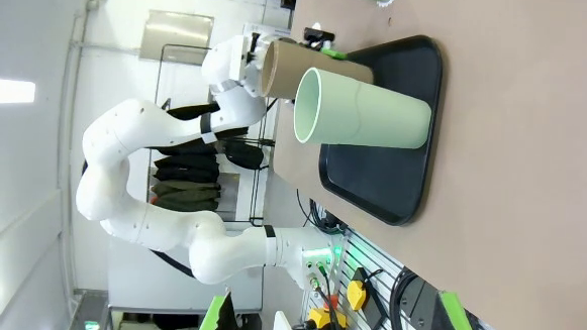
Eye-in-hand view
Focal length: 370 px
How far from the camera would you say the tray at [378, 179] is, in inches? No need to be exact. 22 in
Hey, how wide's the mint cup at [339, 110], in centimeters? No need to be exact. 7 cm
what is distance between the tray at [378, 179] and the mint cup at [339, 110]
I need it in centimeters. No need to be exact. 20 cm
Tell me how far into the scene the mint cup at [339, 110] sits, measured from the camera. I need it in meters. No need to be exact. 0.38 m
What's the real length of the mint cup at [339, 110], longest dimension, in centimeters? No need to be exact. 17 cm
